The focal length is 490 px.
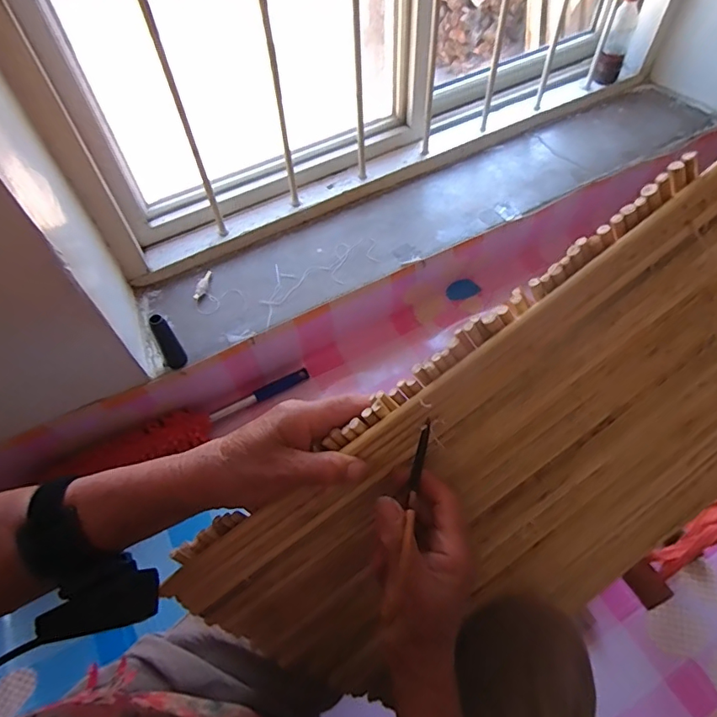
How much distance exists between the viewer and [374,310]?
0.99m

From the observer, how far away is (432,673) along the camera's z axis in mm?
300

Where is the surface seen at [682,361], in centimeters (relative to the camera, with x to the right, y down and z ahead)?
(24.7, 0.2, 37.4)

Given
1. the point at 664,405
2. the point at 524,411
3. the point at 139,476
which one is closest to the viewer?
the point at 139,476

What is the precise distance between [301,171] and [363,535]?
2.807ft

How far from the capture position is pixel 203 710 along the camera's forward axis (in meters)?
0.39

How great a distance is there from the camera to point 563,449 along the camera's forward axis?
384mm

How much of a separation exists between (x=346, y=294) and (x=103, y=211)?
1.455 ft

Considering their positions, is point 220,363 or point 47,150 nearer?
point 47,150

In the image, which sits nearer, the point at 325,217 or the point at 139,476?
the point at 139,476

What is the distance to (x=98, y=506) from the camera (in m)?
0.30

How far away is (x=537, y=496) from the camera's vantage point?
1.350ft

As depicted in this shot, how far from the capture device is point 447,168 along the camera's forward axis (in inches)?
44.75

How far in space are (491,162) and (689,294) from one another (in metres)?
0.91

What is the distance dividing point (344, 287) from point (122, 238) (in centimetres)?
41.2

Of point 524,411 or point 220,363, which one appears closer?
point 524,411

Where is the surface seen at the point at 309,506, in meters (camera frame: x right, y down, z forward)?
(-0.034, 0.101, 0.335)

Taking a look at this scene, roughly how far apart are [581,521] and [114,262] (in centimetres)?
87.1

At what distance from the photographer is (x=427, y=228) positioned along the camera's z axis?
102.3cm

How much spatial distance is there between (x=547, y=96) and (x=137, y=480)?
124.3cm

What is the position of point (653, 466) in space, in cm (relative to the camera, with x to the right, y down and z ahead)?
(27.3, 10.0, 45.6)

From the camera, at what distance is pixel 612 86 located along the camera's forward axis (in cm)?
118.7

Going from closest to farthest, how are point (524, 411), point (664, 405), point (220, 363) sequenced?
point (524, 411) < point (664, 405) < point (220, 363)
